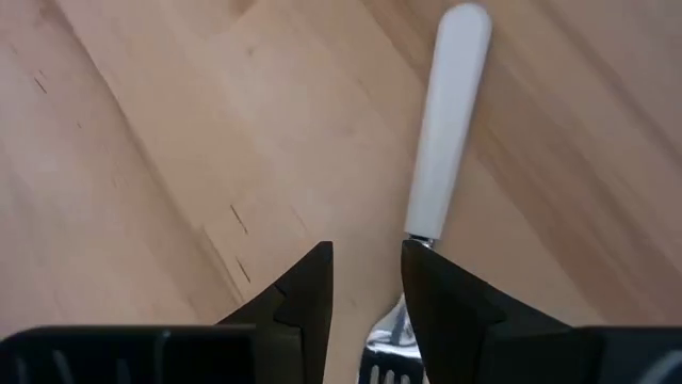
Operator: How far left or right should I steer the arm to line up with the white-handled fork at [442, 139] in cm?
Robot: 2.7 to the right
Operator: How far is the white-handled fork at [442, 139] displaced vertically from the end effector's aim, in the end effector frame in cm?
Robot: 3.0 up
